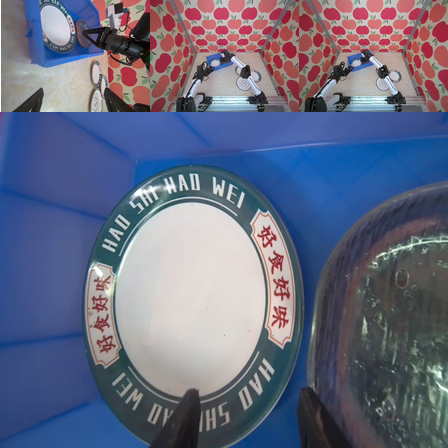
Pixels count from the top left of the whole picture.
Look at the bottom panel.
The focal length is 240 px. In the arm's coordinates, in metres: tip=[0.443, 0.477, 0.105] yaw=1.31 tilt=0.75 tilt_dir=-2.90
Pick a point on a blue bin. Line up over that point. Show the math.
Blue bin: pixel (28, 281)
Spot straight below the gripper: (282, 369)
Offset right in the picture ≈ -0.171 m
Offset up in the picture ≈ 0.052 m
Picture right, in the arm's axes = (cos(yaw), sin(yaw)) = (cos(1.31), sin(1.31)) = (0.258, 0.966)
Picture up, in the arm's axes = (-sin(yaw), cos(yaw)) = (-0.966, 0.258)
Move = offset right × picture right + offset up × picture up = -0.171 × (0.258, 0.966) + 0.052 × (-0.966, 0.258) = (-0.094, -0.152) m
Goal = tip + move = (0.443, 0.477) + (-0.094, -0.152) = (0.349, 0.325) m
Distance to move = √((-0.094)² + (-0.152)²) = 0.179 m
Lined up to begin with (within 0.02 m)? 0.179 ≥ 0.02, so no
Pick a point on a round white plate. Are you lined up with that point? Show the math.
Round white plate: pixel (190, 299)
Spot straight below the gripper: (282, 369)
Offset right in the picture ≈ -0.074 m
Offset up in the picture ≈ 0.039 m
Picture right, in the arm's axes = (cos(yaw), sin(yaw)) = (cos(1.31), sin(1.31)) = (0.258, 0.966)
Picture up, in the arm's axes = (-sin(yaw), cos(yaw)) = (-0.966, 0.258)
Move = offset right × picture right + offset up × picture up = -0.074 × (0.258, 0.966) + 0.039 × (-0.966, 0.258) = (-0.057, -0.061) m
Goal = tip + move = (0.443, 0.477) + (-0.057, -0.061) = (0.386, 0.416) m
Distance to move = √((-0.057)² + (-0.061)²) = 0.083 m
Lined up (within 0.02 m)? 0.083 ≥ 0.02, so no
